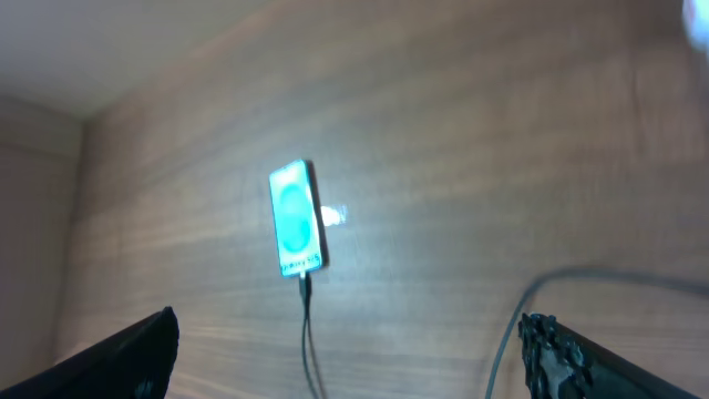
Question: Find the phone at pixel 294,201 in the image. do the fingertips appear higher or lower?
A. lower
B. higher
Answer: A

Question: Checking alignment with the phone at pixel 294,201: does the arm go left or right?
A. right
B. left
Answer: B

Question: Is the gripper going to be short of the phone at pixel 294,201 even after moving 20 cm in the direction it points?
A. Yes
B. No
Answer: A

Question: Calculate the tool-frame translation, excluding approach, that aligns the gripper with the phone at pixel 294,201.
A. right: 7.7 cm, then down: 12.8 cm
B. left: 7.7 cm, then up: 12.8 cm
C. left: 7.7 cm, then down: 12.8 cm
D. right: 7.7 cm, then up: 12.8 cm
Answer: C

